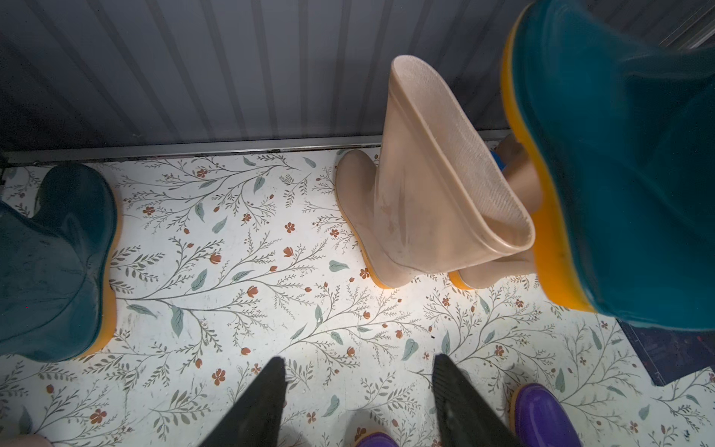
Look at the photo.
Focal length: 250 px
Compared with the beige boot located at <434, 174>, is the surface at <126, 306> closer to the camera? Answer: No.
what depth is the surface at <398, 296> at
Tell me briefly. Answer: Looking through the camera, the surface at <398, 296> is about 40.8cm away.
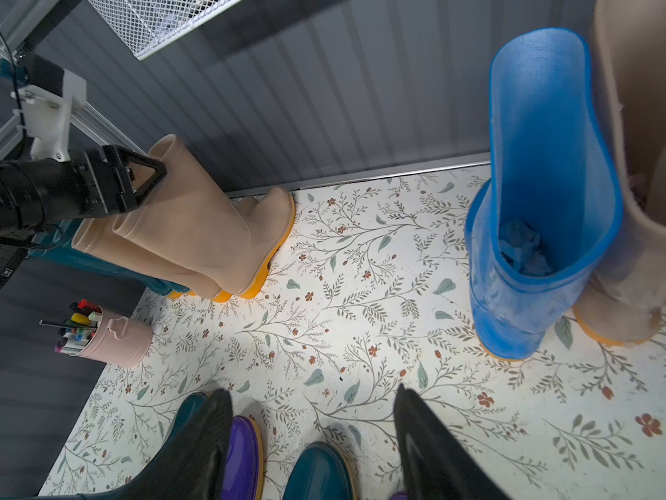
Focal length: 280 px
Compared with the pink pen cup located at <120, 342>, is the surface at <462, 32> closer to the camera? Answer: Yes.
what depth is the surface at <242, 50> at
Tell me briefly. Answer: Looking through the camera, the surface at <242, 50> is about 44.2cm away.
